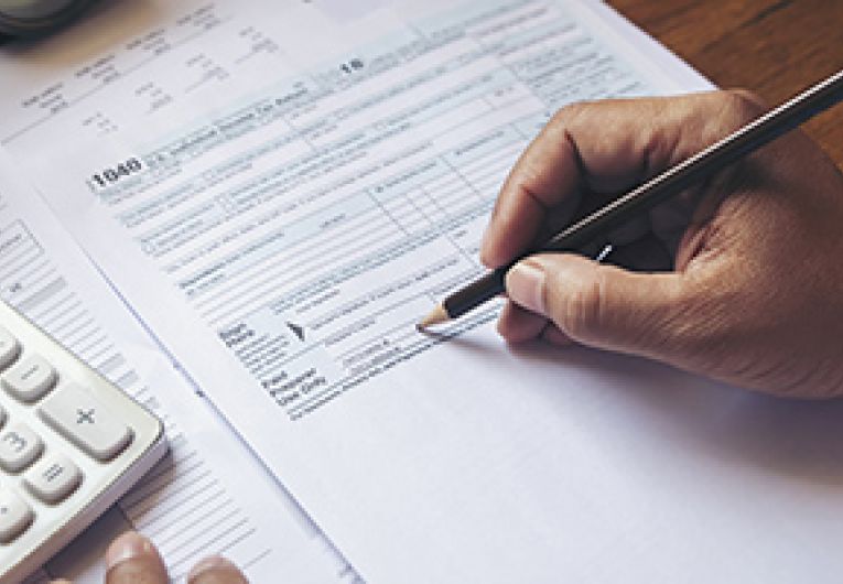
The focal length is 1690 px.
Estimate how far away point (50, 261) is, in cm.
53.2
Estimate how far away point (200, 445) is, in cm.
49.6
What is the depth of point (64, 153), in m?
0.56
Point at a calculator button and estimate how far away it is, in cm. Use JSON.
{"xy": [85, 422], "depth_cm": 48.3}
